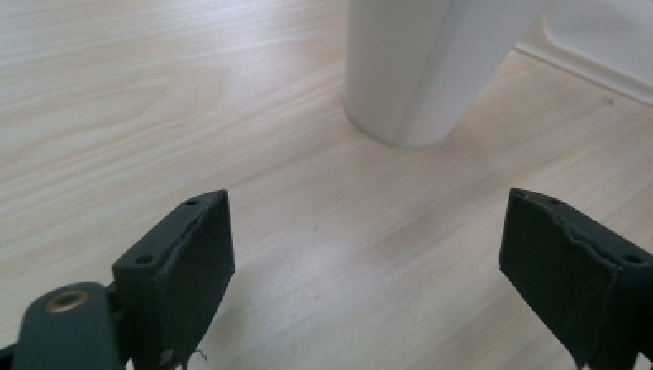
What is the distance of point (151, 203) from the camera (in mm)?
131

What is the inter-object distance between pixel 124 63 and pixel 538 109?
8.04 inches

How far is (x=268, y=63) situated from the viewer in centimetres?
18.0

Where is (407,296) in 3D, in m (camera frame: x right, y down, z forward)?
(0.027, 0.038, 0.121)

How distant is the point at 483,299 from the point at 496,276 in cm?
1.1

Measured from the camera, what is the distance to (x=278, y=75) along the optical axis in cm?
17.7

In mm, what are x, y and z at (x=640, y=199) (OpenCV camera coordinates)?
(138, 6, 153)

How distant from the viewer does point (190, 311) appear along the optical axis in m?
0.071

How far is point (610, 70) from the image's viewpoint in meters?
0.191

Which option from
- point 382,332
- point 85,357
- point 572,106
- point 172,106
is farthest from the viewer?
point 572,106

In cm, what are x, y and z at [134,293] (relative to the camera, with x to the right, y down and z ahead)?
(-3.2, 1.8, 6.1)

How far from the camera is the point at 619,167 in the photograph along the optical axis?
0.163 meters

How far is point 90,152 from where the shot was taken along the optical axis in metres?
0.141

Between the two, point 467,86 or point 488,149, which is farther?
point 488,149

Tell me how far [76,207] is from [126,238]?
0.023 meters

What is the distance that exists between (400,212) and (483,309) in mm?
44

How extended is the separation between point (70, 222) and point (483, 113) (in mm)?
180

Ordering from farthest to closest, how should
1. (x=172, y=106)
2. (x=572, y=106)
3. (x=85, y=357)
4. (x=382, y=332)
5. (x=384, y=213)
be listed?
(x=572, y=106)
(x=172, y=106)
(x=384, y=213)
(x=382, y=332)
(x=85, y=357)

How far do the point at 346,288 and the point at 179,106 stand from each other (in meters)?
0.106

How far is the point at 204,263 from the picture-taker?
0.256 feet

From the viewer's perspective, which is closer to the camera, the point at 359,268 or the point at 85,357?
the point at 85,357

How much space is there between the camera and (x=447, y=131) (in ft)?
0.514

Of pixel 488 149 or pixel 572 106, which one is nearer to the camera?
pixel 488 149
